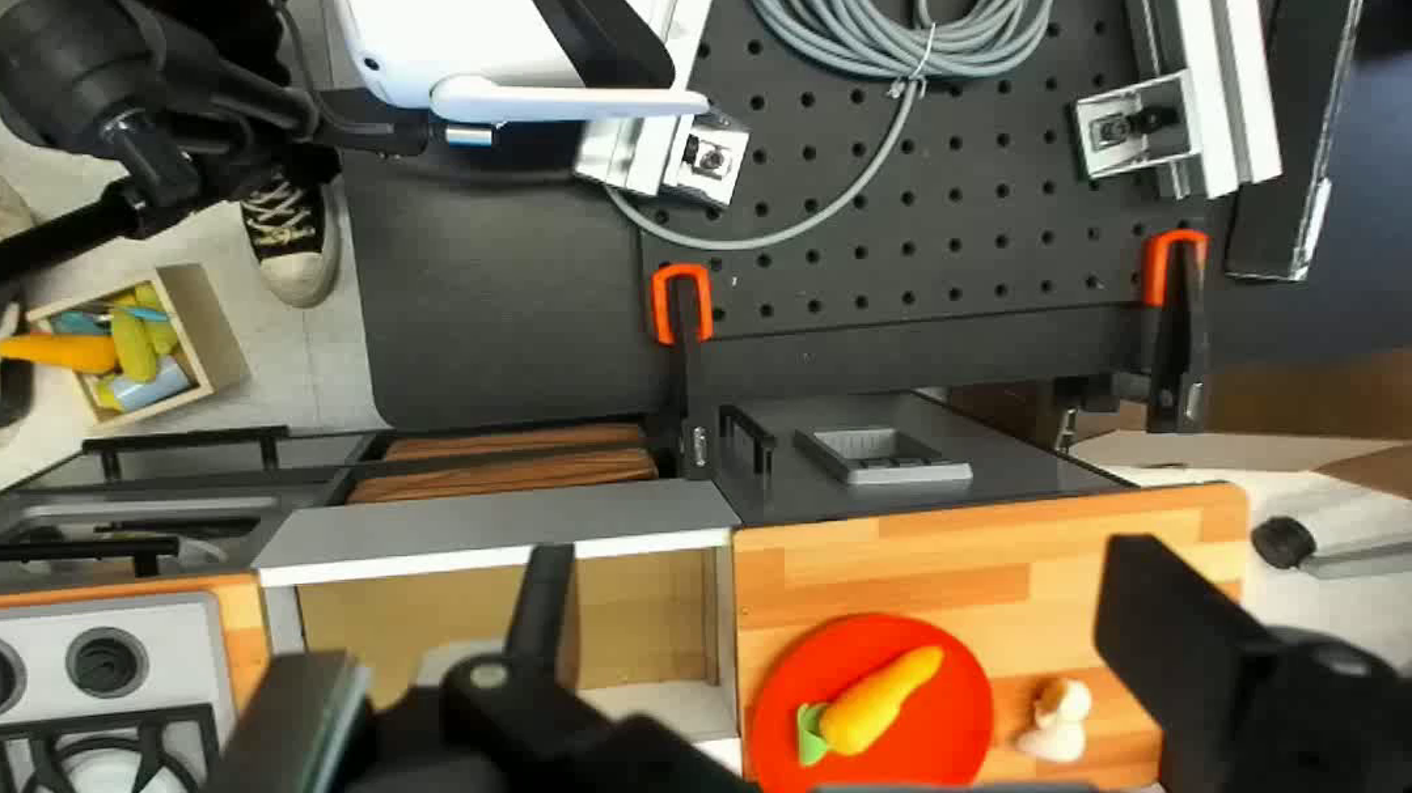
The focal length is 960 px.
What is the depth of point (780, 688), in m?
0.728
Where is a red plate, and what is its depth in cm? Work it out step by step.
Pixel: (942, 726)
Opposite edges: (745, 712), (992, 693)
Size in pixels = √((992 - 745)² + (712 - 693)²) = 248 px
Actual size ≈ 19.5 cm
Distance from the camera = focal length × actual size / size in pixels = 960 × 19.5 / 248 = 75.5 cm
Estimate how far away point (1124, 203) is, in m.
0.615
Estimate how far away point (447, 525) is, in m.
0.786
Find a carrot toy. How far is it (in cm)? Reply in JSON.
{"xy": [883, 700], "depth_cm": 72.6}
